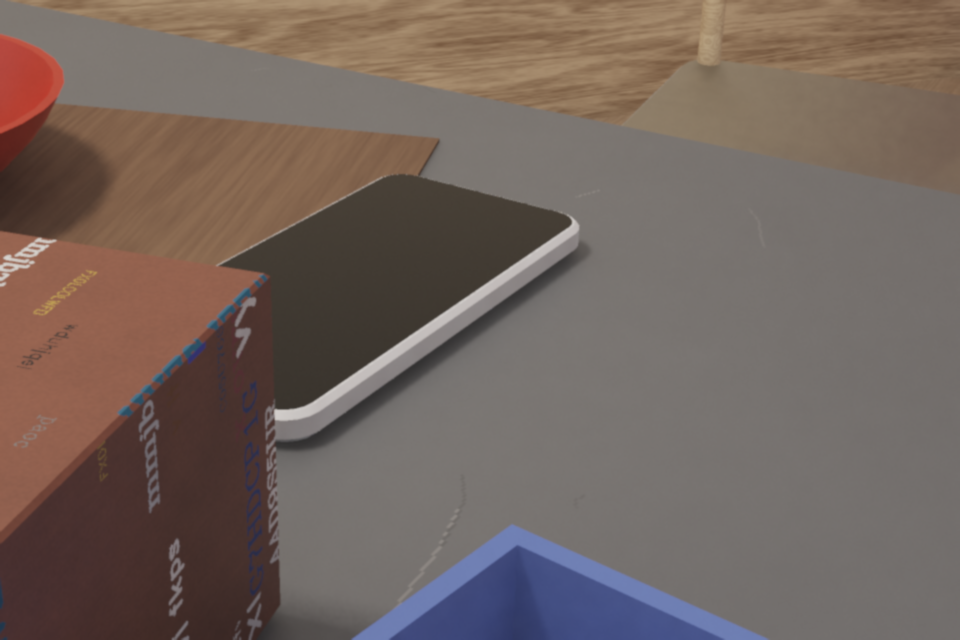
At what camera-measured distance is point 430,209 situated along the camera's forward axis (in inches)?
18.71

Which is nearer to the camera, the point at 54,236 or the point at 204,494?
the point at 204,494

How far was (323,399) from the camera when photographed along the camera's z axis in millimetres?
374

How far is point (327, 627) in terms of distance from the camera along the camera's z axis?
314 mm

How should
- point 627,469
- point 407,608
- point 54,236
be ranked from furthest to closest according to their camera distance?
1. point 54,236
2. point 627,469
3. point 407,608

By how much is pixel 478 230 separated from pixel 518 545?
0.187 meters

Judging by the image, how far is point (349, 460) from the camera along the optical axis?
1.208 feet

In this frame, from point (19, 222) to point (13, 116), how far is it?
0.047 meters

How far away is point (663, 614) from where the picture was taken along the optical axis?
0.891 feet

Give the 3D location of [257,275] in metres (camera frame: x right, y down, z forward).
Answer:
(-0.038, -0.008, 0.283)

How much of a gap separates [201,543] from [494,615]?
0.053 metres

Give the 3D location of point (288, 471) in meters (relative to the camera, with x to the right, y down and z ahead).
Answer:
(-0.042, 0.034, 0.363)

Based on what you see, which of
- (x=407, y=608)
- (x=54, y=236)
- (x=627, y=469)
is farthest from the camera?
(x=54, y=236)

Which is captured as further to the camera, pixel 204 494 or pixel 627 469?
pixel 627 469

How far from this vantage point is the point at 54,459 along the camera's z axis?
0.228 m

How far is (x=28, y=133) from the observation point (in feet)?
1.528

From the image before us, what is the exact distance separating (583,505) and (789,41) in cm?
305.4

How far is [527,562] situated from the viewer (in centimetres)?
28.8

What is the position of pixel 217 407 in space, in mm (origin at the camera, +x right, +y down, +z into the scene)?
(-43, 14, 271)

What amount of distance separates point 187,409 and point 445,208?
0.224 metres

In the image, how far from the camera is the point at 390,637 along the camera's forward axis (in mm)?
263

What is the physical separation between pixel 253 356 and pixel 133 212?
218mm
